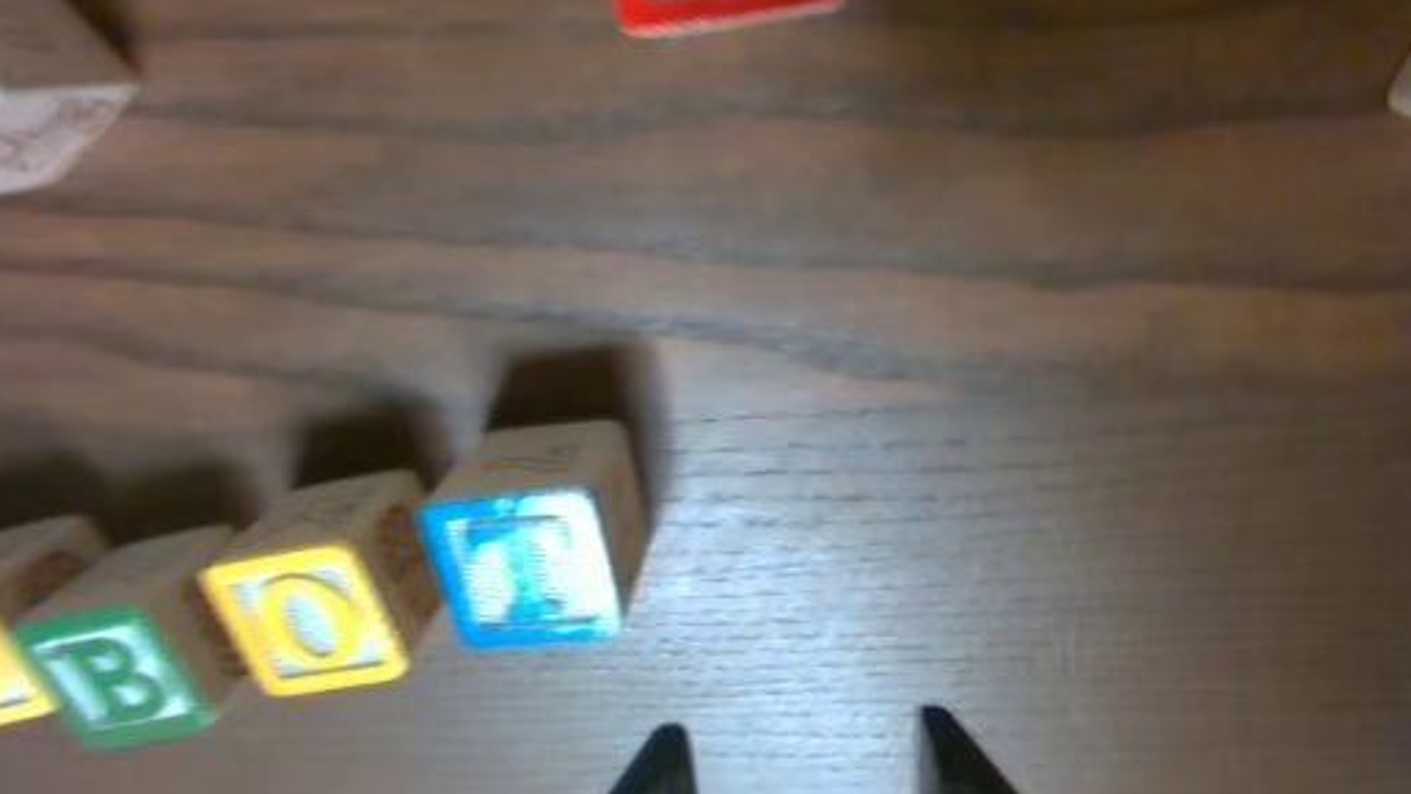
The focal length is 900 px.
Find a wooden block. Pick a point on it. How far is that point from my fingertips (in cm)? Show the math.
Where the fingertips would meet: at (777, 791), depth ≈ 9.5 cm
Wooden block: at (533, 516), depth ≈ 15.0 cm
Ahead = object depth - fingertip depth = 15.0 - 9.5 = 5.5 cm
Right of the fingertips ≈ -4.1 cm
Down from the fingertips ≈ -2.6 cm
Straight-line distance = √(ahead² + right² + down²) = √(5.5² + (-4.1)² + (-2.6)²) = 7.3 cm
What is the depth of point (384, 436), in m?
0.179
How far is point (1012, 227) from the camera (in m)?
0.155
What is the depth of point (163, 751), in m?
0.221
